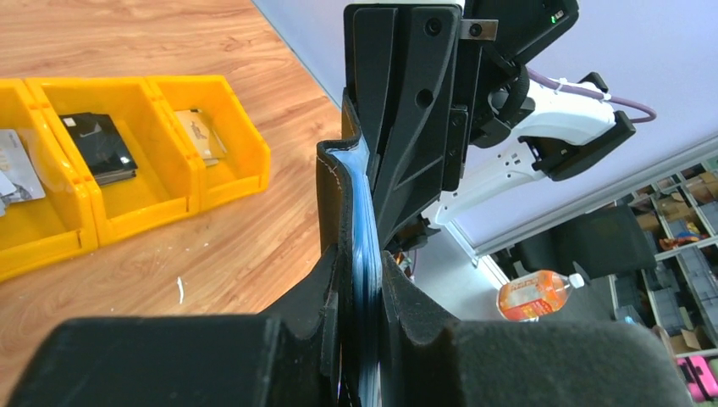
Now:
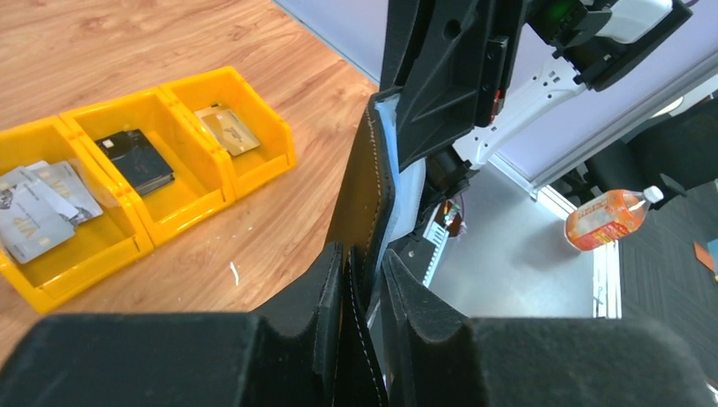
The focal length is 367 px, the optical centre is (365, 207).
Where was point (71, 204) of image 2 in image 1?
[9, 180]
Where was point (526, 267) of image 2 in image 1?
hidden
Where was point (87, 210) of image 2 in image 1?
[27, 190]
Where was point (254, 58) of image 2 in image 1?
[242, 73]
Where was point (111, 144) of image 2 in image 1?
[73, 123]
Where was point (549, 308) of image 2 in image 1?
hidden
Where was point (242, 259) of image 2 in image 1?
[191, 276]
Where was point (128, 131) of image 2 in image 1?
[95, 114]
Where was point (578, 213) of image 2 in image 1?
[511, 285]
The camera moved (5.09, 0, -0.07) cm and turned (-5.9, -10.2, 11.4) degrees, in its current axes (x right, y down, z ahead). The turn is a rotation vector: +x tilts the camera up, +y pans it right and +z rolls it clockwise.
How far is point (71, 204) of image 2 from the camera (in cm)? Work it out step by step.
In image 1: (9, 180)
Lens distortion: small
With the camera's turn undone = (9, 180) rotated by (5.9, 10.2, -11.4) degrees = (115, 204)
Parallax in x = 115 − 71 = 44 px
Pixels from centre = 115 − 365 = -250 px
Depth = (focal length × move right − pixels from centre × move ahead) ÷ parallax = (367 × 5.09 − (-250) × (-0.07)) ÷ 44 = (1868.03 − 17.5) ÷ 44 = 1850.53 ÷ 44 = 42.1 cm
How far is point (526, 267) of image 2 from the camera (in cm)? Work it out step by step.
In image 1: hidden, so can't triangulate
Estimated depth ≈ 76.8 cm
